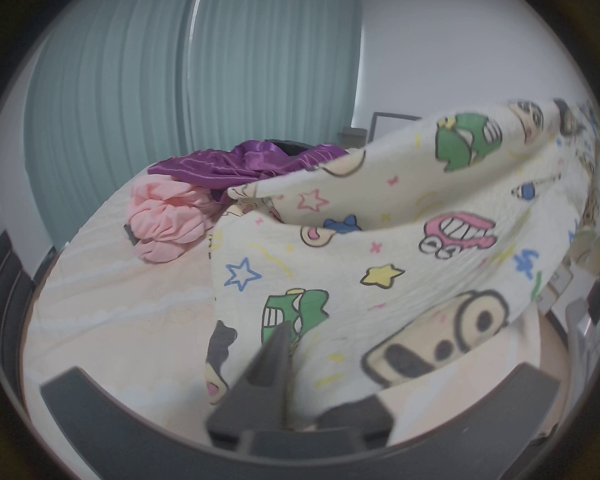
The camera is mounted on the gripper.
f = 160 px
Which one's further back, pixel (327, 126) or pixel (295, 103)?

Between pixel (327, 126) and pixel (295, 103), the one lying at greater depth is pixel (327, 126).

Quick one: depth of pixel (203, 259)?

Measured from the camera, pixel (203, 259) is 0.152 m away.

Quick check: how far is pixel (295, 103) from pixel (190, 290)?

From pixel (295, 103) to pixel (190, 290) it is 1.678 m.

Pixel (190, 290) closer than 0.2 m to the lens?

Yep.

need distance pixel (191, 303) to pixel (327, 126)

Pixel (191, 303) and pixel (327, 126) are 2.005 m apart.

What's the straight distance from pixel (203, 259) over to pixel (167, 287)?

The segment joining pixel (203, 259) and pixel (167, 287) has a length of 0.046 m.

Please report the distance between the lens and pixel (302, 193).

Pixel (302, 193) sits 0.120 m from the camera.

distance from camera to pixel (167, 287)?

The depth of pixel (167, 287) is 0.119 m.

